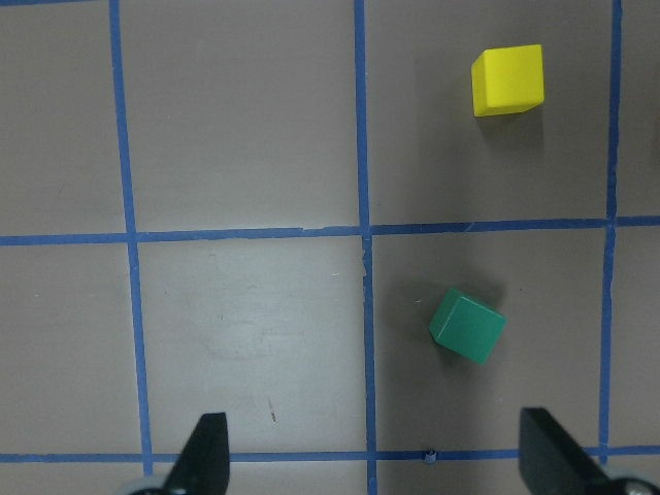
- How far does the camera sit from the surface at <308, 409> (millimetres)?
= 500
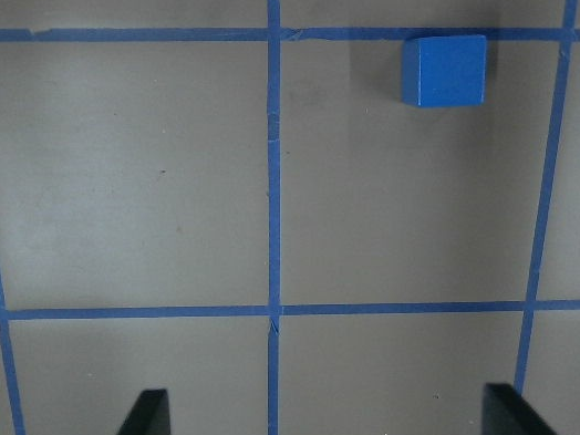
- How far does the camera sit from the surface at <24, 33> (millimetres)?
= 398
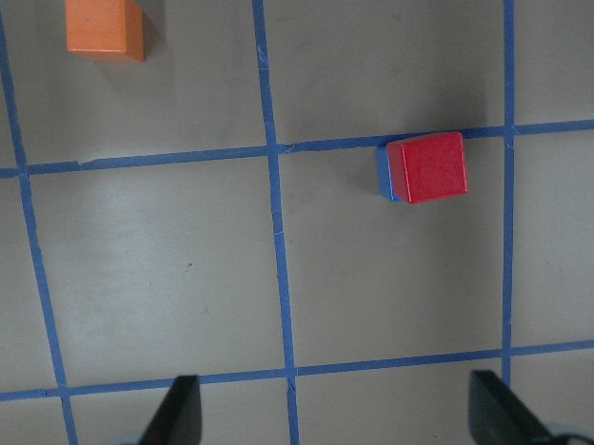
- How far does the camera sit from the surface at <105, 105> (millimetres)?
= 426
